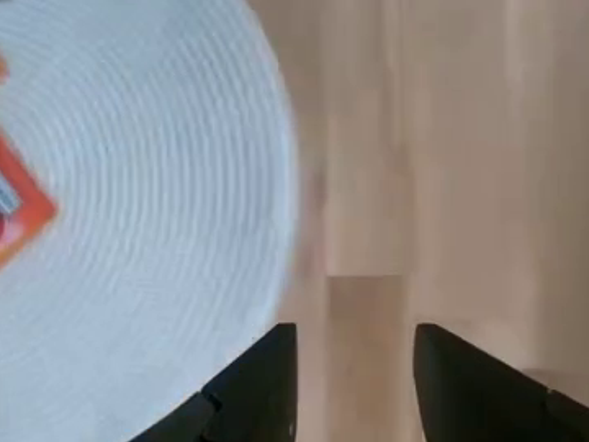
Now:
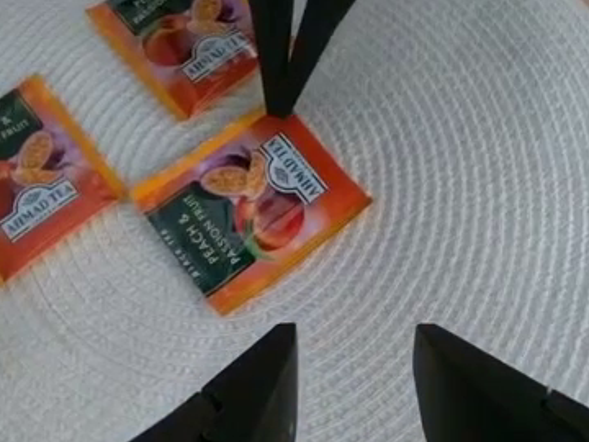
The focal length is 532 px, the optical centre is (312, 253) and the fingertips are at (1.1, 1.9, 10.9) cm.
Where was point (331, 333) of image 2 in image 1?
[29, 315]
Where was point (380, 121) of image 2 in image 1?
[72, 139]
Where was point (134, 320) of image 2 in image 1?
out of view
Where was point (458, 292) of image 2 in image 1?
[125, 281]
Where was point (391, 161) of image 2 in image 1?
[80, 173]
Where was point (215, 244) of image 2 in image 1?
out of view
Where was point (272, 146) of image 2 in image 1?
out of view
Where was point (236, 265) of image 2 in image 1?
out of view
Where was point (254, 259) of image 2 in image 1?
out of view
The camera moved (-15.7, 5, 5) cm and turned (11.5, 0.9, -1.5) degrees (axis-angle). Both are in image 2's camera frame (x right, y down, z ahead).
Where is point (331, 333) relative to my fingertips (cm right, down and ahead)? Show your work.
In image 1: (29, 315)
Lens distortion: small
With the camera's turn undone = (29, 315) rotated by (-11.5, -0.9, 1.5) degrees = (2, 420)
Shift in x = 2 − 331 = -329 px
Pixels from centre = 2 − 312 = -310 px
Depth = (focal length × move right − pixels from centre × move ahead) ÷ shift = (532 × (-15.7) − (-310) × 5) ÷ (-329) = (-8352.4 − (-1550)) ÷ (-329) = -6802.4 ÷ (-329) = 20.7 cm
Right of the camera = (x − centre x) × depth ÷ focal length = (331 − 312) × 20.7 ÷ 532 = 0.7 cm
Down from the camera = (y − centre y) × depth ÷ focal length = (333 − 253) × 20.7 ÷ 532 = 3.1 cm
Offset = (right, down, depth) − fingertips = (0.7, 3.1, 20.7) − (1.1, 1.9, 10.9) = (-0.4, 1.2, 9.8) cm
Is that point where the fingertips would close? no
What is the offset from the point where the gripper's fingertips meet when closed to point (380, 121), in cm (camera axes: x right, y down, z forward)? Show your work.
In image 1: (72, 139)
Lens distortion: small
With the camera's turn undone = (72, 139) rotated by (-11.5, -0.9, 1.5) degrees = (69, 241)
Shift in x = 69 − 380 = -311 px
Pixels from centre = 69 − 312 = -243 px
Depth = (focal length × move right − pixels from centre × move ahead) ÷ shift = (532 × (-15.7) − (-243) × 5) ÷ (-311) = (-8352.4 − (-1215)) ÷ (-311) = -7137.4 ÷ (-311) = 22.9 cm
Right of the camera = (x − centre x) × depth ÷ focal length = (380 − 312) × 22.9 ÷ 532 = 2.9 cm
Down from the camera = (y − centre y) × depth ÷ focal length = (121 − 253) × 22.9 ÷ 532 = -5.7 cm
Offset = (right, down, depth) − fingertips = (2.9, -5.7, 22.9) − (1.1, 1.9, 10.9) = (1.8, -7.6, 12.0) cm
Is that point where the fingertips would close? no
